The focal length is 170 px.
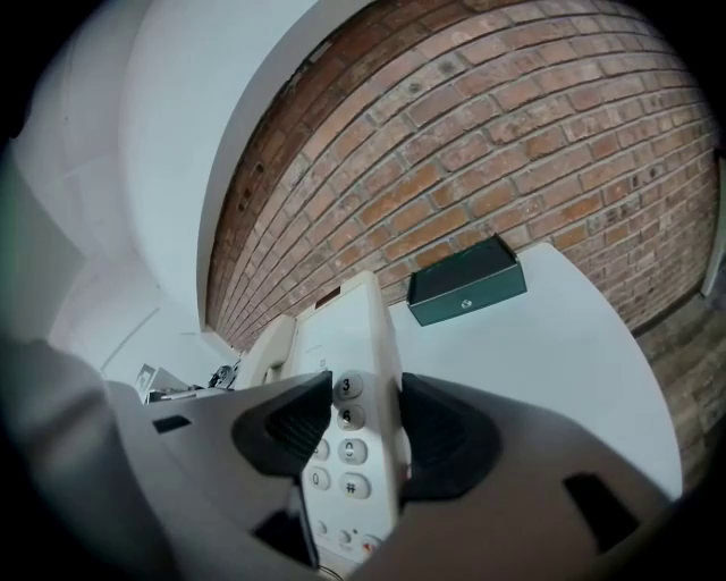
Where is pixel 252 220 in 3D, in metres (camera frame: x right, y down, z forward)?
(-0.436, -0.268, 0.571)

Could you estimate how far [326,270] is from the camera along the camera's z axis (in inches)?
23.43

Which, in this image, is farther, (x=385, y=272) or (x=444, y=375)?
(x=385, y=272)

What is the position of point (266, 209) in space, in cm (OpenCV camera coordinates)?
(-34.7, -28.3, 52.3)

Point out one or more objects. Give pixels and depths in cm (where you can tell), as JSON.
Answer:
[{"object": "box", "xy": [467, 280], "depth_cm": 31.2}, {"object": "handset", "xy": [267, 350]}]

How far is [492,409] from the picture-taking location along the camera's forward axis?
4.7 cm

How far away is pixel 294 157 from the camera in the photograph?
0.390 m

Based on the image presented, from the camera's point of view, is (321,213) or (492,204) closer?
(492,204)

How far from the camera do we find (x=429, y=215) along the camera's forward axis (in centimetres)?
38.2

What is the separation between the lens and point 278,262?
2.154 feet

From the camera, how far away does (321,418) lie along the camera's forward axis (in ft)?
0.276

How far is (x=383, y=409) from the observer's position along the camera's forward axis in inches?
3.27

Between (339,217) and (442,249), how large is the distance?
296 mm

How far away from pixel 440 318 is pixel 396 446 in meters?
0.338

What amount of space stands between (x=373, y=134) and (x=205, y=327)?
2.860 metres

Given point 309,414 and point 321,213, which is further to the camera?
point 321,213

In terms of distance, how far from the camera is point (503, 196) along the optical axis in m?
0.296

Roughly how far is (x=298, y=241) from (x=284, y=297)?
1.138 ft
